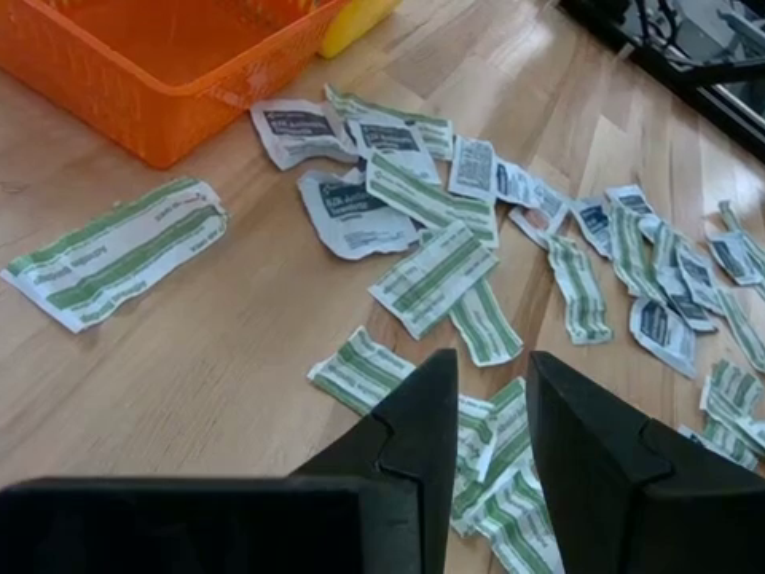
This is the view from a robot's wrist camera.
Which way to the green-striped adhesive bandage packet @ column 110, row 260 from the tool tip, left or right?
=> Left.
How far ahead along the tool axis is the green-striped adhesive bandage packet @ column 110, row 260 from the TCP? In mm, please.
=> 96 mm.
